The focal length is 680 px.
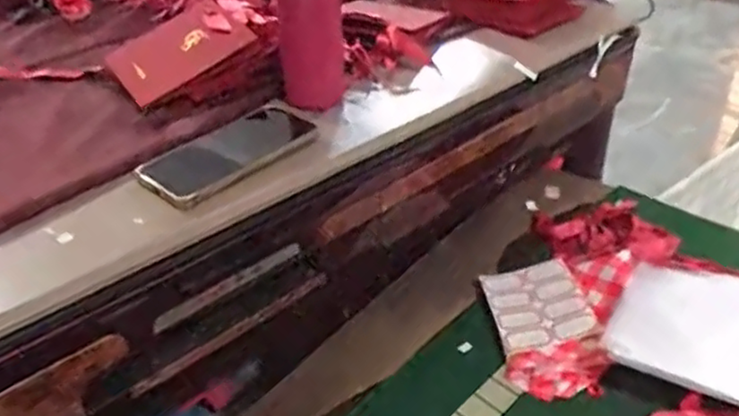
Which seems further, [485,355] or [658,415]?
[485,355]

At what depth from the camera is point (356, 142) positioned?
0.672 m

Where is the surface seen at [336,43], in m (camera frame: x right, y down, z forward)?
(-0.035, -0.174, 0.721)

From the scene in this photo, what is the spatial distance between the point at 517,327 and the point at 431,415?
0.150 meters

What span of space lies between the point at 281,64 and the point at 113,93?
180mm

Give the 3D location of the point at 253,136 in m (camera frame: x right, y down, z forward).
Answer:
(-0.123, -0.076, 0.731)

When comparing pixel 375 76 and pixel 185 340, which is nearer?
pixel 185 340

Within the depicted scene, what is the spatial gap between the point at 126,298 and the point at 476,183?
44.1 cm

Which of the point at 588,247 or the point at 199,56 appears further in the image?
the point at 588,247

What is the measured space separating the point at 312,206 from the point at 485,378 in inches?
10.84

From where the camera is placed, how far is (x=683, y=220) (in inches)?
36.38

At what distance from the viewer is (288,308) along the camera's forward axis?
0.681 metres

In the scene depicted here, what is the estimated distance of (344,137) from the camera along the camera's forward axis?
66.9 centimetres

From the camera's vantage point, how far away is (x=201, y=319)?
0.607 m

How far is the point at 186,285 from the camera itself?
22.90 inches

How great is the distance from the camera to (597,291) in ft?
2.618

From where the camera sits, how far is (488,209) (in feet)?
3.211

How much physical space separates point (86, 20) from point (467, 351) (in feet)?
2.137

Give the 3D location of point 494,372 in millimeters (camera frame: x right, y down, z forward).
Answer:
(138, 180, 747)

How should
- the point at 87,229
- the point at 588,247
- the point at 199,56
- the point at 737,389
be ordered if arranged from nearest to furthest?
the point at 87,229
the point at 737,389
the point at 199,56
the point at 588,247

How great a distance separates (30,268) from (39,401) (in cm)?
10.0

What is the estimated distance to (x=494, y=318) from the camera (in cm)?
80.8

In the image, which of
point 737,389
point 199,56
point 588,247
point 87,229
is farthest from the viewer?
point 588,247
